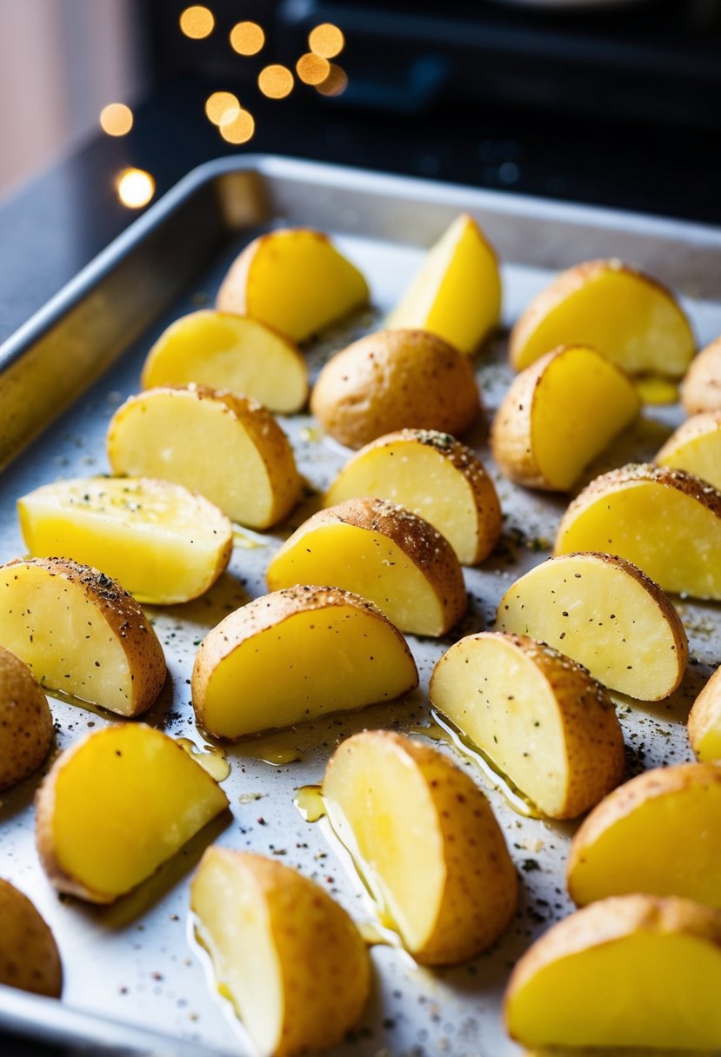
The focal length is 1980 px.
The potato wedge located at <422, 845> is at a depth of 17.7 in.
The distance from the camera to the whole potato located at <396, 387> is 23.7 in.
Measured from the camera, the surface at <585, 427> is 24.1 in away.
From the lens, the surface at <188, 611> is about 21.7 in away.
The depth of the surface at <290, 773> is 19.6 in.
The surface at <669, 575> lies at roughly 22.0 in from the camera.
